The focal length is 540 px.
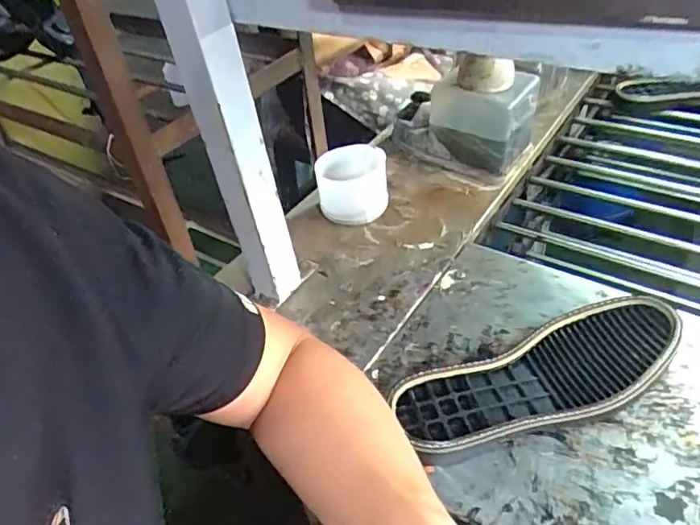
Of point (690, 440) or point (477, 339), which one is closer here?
point (690, 440)

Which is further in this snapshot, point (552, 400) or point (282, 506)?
point (282, 506)

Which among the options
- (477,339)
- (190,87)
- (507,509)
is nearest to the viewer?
(507,509)

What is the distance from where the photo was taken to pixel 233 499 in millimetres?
557

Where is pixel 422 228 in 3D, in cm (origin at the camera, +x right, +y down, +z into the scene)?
(9.2, -4.4, 69.4)

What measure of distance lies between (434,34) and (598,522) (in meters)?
0.37

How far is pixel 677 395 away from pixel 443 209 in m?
0.35

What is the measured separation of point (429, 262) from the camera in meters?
0.64

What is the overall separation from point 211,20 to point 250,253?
23.9cm

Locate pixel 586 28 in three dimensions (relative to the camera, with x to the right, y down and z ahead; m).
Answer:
(0.129, -0.128, 0.298)

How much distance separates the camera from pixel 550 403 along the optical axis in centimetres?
47.6

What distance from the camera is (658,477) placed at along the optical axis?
16.73 inches

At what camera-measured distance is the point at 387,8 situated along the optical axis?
0.35 m

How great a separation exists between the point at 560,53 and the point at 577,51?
0.01m

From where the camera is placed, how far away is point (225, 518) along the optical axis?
555mm

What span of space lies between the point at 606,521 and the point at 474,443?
108mm

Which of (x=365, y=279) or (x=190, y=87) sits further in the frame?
(x=365, y=279)

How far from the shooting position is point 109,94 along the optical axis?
1.732 feet

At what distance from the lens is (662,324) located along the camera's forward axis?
50.9 cm

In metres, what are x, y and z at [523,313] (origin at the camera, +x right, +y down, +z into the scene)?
(0.180, 0.053, 0.565)

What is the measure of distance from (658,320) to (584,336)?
6.8cm

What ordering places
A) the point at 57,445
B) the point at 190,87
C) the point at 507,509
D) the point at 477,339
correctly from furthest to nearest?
the point at 477,339, the point at 190,87, the point at 507,509, the point at 57,445

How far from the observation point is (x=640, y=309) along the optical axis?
527 millimetres
